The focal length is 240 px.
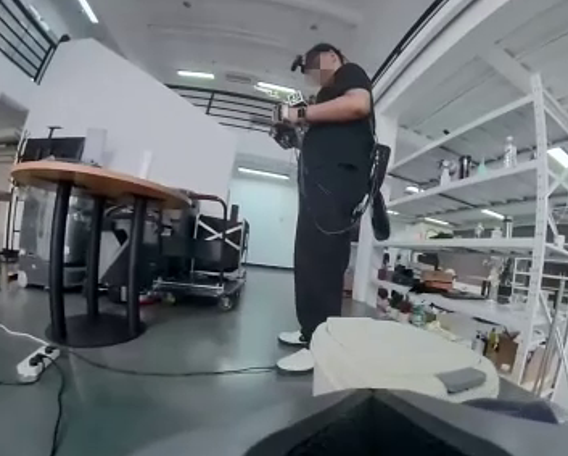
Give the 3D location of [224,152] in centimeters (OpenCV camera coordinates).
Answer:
(-87.5, -108.3, 365.2)

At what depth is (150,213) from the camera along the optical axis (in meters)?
1.931

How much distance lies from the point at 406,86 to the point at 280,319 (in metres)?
2.559

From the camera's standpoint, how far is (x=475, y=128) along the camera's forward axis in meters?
1.303

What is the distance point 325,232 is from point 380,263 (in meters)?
1.858

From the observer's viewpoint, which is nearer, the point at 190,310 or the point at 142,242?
the point at 142,242

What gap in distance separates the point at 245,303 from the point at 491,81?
3348 millimetres

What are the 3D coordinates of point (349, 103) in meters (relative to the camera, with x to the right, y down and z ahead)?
(0.266, -0.570, 1.042)

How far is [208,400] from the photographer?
0.740 metres

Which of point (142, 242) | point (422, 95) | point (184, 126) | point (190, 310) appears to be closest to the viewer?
point (142, 242)

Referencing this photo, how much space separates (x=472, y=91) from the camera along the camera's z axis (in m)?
2.042

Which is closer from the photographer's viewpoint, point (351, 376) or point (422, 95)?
point (351, 376)

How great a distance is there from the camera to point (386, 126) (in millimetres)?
2780

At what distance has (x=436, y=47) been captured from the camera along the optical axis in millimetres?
1683

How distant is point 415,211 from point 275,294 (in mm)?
1848

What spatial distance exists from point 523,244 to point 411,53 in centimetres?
221.3

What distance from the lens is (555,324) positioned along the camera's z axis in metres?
0.555

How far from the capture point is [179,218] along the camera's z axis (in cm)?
270.1

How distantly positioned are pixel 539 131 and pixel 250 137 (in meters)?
5.035

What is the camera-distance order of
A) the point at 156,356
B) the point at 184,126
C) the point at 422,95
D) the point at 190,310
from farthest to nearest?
the point at 184,126 > the point at 422,95 > the point at 190,310 > the point at 156,356

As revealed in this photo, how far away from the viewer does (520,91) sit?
66.03 inches

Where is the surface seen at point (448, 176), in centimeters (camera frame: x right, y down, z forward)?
(128.0, -46.9, 166.4)

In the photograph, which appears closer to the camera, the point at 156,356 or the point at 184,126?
the point at 156,356
